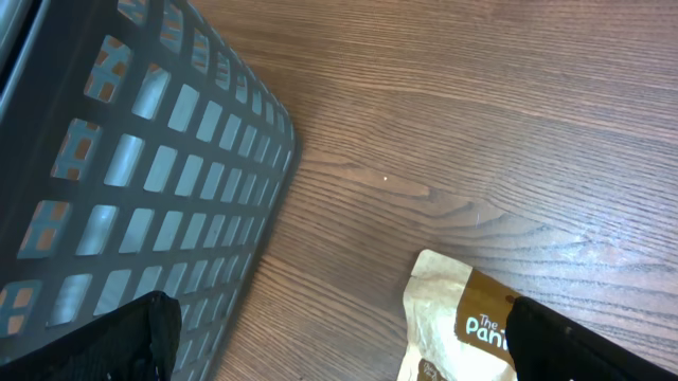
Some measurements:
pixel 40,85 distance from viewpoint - 0.120 meters
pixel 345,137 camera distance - 0.358 meters
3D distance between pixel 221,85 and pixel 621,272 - 0.322 meters
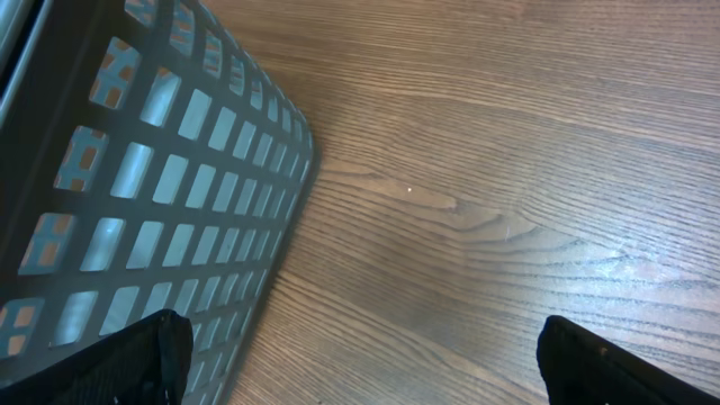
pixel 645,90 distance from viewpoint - 0.287 meters
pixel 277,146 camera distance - 0.273 meters
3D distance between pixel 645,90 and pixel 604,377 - 0.306 meters
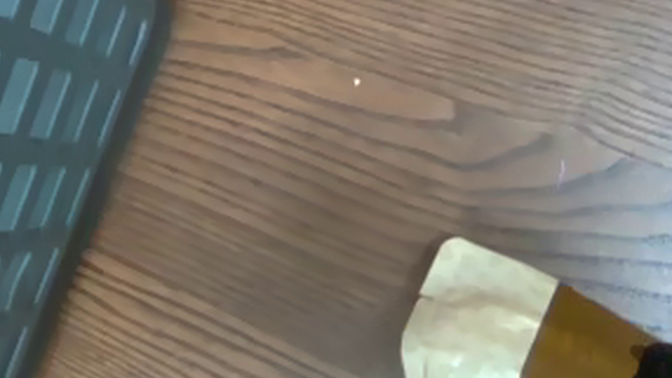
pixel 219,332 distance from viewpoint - 0.348 meters
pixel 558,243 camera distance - 0.315 meters
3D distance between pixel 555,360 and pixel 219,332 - 0.147 meters
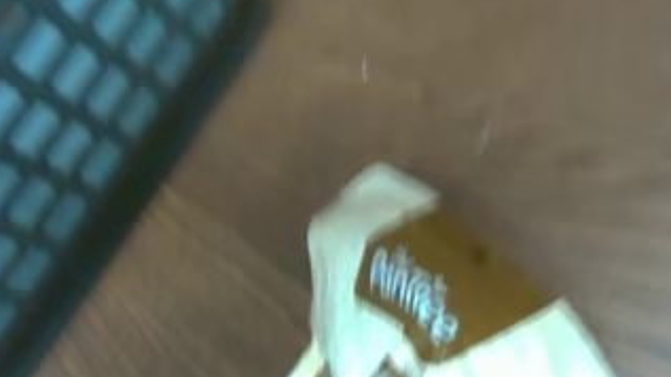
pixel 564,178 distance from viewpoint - 0.296 meters
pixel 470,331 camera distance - 0.240 meters
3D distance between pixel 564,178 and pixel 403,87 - 0.109 meters
